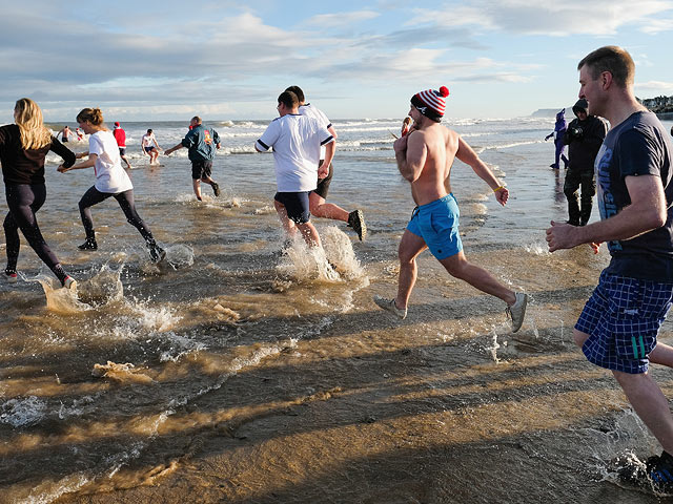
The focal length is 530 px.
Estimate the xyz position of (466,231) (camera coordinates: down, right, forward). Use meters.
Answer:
(-0.33, 2.11, 8.65)

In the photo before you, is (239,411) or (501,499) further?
(239,411)

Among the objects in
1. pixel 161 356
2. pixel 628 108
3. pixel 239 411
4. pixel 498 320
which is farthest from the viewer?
pixel 498 320

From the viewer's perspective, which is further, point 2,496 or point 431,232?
point 431,232

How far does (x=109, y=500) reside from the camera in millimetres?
2574

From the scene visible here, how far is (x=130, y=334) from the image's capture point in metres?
4.57

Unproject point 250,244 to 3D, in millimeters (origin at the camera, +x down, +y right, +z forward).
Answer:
(-119, -1291, 8008)

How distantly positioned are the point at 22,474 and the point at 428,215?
10.3 feet

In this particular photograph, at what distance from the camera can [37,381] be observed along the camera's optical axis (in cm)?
377

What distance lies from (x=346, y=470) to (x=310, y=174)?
4191mm

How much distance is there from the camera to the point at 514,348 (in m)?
4.24

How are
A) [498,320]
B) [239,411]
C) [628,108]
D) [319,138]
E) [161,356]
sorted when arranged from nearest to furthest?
[628,108] < [239,411] < [161,356] < [498,320] < [319,138]

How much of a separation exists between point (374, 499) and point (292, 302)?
2.99 m

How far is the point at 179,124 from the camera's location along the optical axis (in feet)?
246

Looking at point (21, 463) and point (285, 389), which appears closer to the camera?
point (21, 463)

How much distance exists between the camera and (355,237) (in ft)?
27.6

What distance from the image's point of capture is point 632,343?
253 cm

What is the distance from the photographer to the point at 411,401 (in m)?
3.44

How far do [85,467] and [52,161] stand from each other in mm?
25448

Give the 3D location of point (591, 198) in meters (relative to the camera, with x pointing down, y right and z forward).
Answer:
(-0.80, 3.83, 8.00)

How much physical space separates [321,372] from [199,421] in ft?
3.21

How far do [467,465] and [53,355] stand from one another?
3.26m

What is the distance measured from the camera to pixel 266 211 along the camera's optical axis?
1070 centimetres
